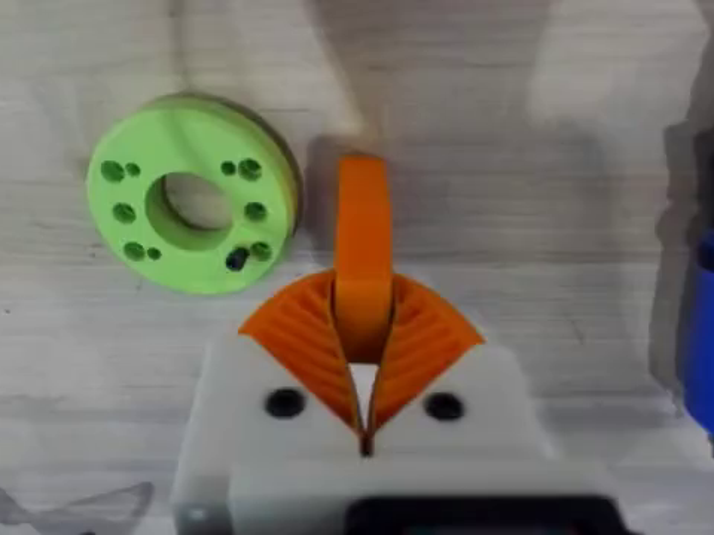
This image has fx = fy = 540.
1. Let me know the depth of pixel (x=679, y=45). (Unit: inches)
Roughly 8.2 in from the viewpoint.
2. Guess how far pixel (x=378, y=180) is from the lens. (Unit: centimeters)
Depth: 21.5 cm.
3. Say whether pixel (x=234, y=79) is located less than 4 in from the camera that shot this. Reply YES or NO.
NO.
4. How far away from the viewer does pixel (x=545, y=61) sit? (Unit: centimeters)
It's roughly 21.4 cm from the lens.
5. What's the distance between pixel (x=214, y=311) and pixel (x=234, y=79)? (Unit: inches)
Roughly 4.8 in.
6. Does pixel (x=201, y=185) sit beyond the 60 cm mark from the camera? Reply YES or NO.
NO.
